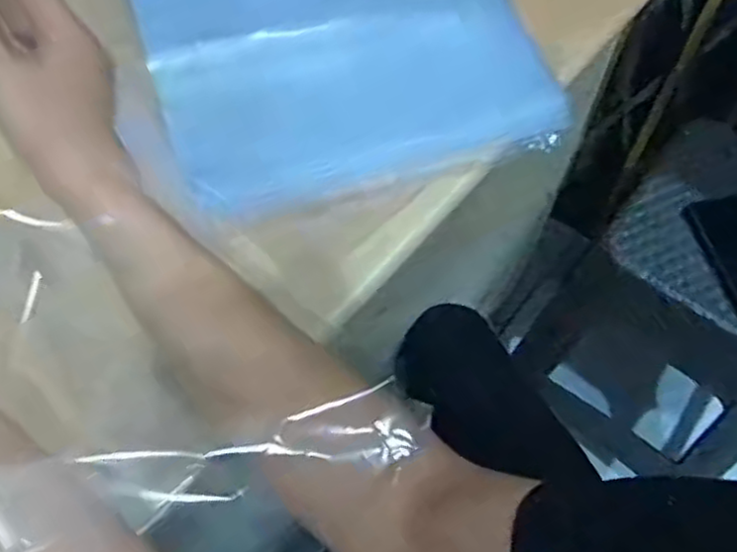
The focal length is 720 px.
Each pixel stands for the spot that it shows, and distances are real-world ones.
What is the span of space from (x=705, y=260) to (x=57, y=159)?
0.684 m

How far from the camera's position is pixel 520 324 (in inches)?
45.40

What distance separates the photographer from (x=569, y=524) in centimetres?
29.0

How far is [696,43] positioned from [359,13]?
0.597m

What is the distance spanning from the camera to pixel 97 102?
1.198ft

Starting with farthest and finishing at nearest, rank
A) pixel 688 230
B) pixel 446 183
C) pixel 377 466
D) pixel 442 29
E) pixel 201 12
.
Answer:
pixel 688 230 > pixel 201 12 > pixel 442 29 > pixel 446 183 > pixel 377 466

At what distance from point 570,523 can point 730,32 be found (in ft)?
2.934

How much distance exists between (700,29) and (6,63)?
0.939 meters

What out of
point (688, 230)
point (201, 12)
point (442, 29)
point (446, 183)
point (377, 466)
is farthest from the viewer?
point (688, 230)

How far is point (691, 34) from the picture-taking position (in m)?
1.004

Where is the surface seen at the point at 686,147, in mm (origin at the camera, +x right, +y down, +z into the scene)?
(526, -212, 1163)

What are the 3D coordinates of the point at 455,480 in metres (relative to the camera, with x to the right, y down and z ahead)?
(0.041, 0.096, 0.335)

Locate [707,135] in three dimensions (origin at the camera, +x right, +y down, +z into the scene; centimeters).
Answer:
(53.5, -22.3, 110.9)

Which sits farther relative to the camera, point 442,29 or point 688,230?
point 688,230

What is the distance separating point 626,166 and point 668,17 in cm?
30.1

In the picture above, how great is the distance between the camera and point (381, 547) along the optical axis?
33.5 centimetres

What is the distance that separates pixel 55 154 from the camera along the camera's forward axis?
1.178ft

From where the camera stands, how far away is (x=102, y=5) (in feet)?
2.044

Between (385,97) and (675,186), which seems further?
(675,186)

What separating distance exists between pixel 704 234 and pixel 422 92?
1.261ft

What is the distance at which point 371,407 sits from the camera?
359 mm

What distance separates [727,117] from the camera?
1053mm

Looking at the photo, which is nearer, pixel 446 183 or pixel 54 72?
pixel 54 72
